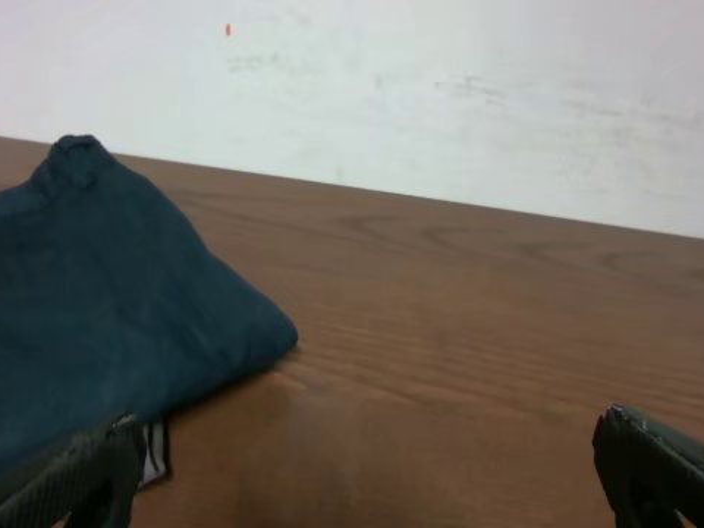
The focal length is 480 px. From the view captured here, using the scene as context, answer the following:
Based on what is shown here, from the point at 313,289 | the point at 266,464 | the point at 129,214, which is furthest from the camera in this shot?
the point at 313,289

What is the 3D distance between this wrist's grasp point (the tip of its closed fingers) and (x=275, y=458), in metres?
0.202

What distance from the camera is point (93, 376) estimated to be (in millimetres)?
237

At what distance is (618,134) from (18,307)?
0.600m

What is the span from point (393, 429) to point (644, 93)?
0.483m

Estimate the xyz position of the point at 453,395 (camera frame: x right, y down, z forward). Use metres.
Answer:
(0.072, 0.092, 0.331)

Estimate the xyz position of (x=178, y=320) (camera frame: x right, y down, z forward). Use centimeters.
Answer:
(-9.9, 3.2, 27.7)

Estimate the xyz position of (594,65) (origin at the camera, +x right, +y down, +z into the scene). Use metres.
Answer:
(0.271, -0.222, 0.517)

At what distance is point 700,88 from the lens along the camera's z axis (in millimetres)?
517

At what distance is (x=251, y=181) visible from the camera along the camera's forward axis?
604 millimetres

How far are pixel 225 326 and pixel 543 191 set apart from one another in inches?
18.20

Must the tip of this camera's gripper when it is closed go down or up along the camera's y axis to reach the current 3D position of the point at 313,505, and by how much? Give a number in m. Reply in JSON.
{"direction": "down", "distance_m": 0.095}

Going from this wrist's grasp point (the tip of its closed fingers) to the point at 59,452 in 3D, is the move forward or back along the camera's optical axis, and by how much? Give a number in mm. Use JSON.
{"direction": "back", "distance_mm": 20}

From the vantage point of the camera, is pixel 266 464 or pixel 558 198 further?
pixel 558 198

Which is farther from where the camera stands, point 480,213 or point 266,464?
point 480,213

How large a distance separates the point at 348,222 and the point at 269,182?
133 mm

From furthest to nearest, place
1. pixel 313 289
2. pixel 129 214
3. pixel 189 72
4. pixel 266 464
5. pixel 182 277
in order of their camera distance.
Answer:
pixel 189 72 > pixel 313 289 > pixel 129 214 > pixel 182 277 > pixel 266 464

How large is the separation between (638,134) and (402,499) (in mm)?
511

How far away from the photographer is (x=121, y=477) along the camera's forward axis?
8.9 cm

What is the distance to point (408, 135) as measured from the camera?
0.580 meters

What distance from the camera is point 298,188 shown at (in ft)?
1.975

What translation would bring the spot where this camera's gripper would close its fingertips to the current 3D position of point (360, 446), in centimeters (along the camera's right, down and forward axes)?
(0.2, 7.7, 19.3)

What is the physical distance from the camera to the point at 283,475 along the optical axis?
0.266 m

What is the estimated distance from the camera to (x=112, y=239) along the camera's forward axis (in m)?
0.304

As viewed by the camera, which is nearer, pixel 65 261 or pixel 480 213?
pixel 65 261

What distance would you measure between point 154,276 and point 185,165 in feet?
1.235

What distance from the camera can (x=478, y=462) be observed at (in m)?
0.286
